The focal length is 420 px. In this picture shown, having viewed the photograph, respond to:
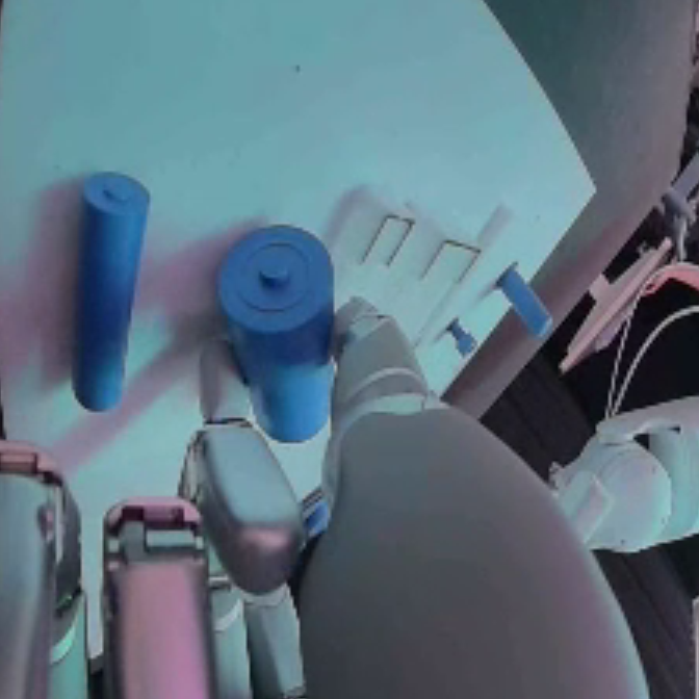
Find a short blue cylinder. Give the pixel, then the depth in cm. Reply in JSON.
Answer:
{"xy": [282, 313], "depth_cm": 11.4}

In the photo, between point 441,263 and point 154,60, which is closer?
point 154,60

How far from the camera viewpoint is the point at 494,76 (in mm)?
150

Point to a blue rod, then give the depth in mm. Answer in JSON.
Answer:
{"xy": [107, 288], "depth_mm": 81}

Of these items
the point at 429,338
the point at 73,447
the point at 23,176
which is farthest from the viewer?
the point at 429,338

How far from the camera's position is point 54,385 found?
10.1 cm

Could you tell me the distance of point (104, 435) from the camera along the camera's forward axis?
12.7 centimetres

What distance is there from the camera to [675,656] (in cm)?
155.9

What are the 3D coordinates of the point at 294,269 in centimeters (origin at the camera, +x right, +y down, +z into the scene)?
(-1.5, -1.8, 12.0)

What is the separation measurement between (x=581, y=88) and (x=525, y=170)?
0.172ft

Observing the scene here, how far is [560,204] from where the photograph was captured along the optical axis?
28.6 centimetres

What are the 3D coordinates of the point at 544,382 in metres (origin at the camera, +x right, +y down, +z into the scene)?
(1.113, 0.114, 2.264)

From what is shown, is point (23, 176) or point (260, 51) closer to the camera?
point (23, 176)

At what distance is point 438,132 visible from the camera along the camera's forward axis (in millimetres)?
150

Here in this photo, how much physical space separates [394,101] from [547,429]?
225.1cm

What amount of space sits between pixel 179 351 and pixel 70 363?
0.04 meters

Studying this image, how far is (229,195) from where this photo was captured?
10.8 centimetres

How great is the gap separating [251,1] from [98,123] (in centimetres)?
3.7

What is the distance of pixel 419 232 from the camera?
15.9cm
